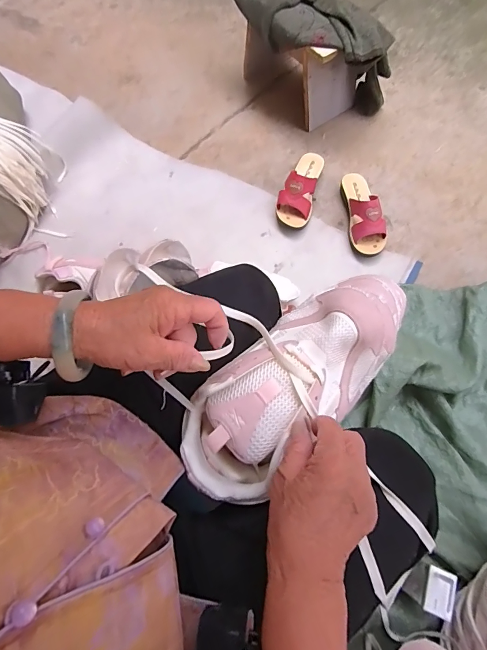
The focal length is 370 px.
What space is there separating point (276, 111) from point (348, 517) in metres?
1.15

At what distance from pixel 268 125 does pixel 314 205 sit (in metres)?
0.30

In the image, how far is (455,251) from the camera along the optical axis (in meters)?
0.84

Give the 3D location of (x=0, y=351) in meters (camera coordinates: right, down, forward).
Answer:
(-0.162, 0.016, 0.261)

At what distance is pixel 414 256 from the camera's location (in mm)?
849

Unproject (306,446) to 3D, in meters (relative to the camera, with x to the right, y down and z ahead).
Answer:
(0.051, 0.096, 0.307)

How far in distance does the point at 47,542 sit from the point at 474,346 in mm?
760

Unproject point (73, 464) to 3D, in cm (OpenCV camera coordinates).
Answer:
(-10.6, 8.6, 24.9)

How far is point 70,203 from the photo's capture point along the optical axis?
955 mm

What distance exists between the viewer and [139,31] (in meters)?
1.11

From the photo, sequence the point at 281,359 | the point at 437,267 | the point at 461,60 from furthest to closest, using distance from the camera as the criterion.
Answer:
the point at 461,60 > the point at 437,267 > the point at 281,359

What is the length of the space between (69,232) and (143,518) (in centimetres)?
85.6

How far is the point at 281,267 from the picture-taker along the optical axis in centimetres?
86.6

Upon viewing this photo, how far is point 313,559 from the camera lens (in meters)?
0.25

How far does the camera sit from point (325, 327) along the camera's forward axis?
0.37 metres

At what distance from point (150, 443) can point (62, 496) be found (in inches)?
5.82

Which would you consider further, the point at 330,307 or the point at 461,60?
the point at 461,60

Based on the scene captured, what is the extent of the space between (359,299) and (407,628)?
22.92 inches

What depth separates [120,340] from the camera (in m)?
0.27

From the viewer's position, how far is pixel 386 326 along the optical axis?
1.233ft

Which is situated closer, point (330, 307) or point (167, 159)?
point (330, 307)

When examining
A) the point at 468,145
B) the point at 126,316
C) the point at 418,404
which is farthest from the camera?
the point at 468,145
